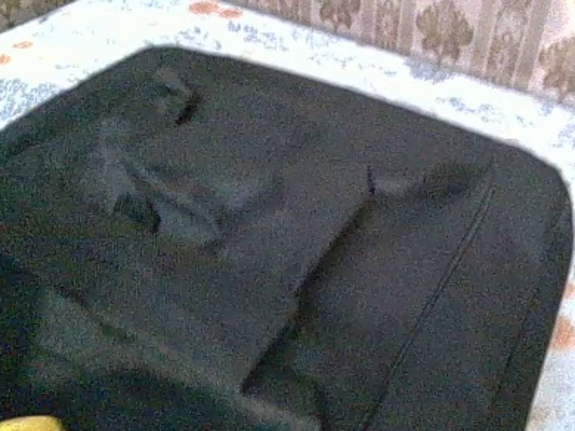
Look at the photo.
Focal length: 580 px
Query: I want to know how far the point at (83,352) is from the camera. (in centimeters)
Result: Depth: 23.4 cm.
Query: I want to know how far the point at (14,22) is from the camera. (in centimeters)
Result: Depth: 78.2 cm.
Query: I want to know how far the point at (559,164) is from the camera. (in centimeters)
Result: Depth: 48.1 cm.
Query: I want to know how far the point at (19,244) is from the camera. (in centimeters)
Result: Depth: 25.7 cm.
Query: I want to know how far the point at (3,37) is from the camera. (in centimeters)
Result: Depth: 68.9 cm.
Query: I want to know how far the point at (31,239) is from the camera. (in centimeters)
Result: Depth: 25.8 cm.
